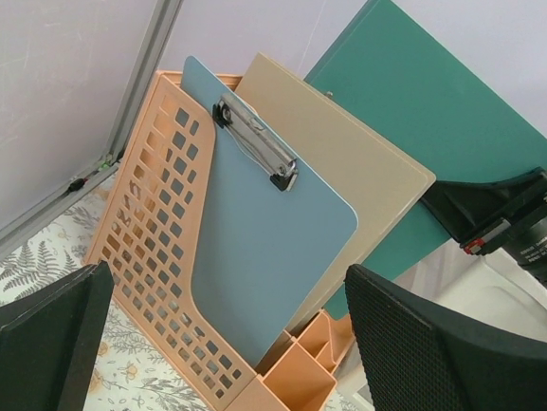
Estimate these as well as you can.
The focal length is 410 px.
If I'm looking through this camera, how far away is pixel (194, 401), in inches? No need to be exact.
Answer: 17 in.
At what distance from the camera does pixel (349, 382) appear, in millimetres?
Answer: 559 mm.
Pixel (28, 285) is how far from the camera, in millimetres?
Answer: 439 mm.
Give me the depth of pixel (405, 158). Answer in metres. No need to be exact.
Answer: 0.43 m.
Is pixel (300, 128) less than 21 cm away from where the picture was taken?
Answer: No.
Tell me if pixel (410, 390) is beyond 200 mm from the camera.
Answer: No.
